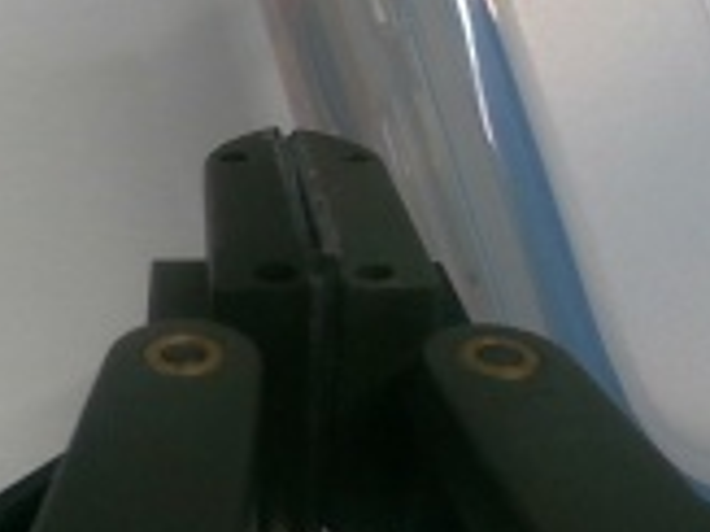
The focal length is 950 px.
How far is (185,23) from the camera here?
15.1 centimetres

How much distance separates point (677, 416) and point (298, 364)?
0.098 metres

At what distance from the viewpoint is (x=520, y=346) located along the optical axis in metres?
0.084

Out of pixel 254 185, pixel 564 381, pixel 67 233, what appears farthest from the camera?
pixel 67 233

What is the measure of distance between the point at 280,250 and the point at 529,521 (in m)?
0.038

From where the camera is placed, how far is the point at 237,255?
91 mm

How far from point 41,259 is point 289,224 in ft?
0.186

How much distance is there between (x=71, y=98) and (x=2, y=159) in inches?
0.57

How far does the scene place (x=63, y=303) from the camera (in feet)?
0.450

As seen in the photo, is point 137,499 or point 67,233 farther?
point 67,233

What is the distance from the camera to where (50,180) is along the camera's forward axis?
0.458 ft

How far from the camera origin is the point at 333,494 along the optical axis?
9.1 centimetres

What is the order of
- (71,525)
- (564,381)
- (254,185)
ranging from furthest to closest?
(254,185) → (564,381) → (71,525)

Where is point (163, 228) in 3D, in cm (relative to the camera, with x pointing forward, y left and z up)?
(14.4, 3.0, 0.6)

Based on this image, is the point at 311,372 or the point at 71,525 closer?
the point at 71,525

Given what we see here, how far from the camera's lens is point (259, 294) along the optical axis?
0.282 ft

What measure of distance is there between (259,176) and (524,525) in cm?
5.8

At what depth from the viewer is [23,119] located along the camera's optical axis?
14.0cm

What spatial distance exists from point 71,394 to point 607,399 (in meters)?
0.085

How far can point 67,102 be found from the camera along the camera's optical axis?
0.467 feet

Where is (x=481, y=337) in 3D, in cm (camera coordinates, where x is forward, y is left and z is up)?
(8.5, -1.1, -0.6)

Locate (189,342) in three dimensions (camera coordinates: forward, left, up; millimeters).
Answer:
(81, 15, -7)
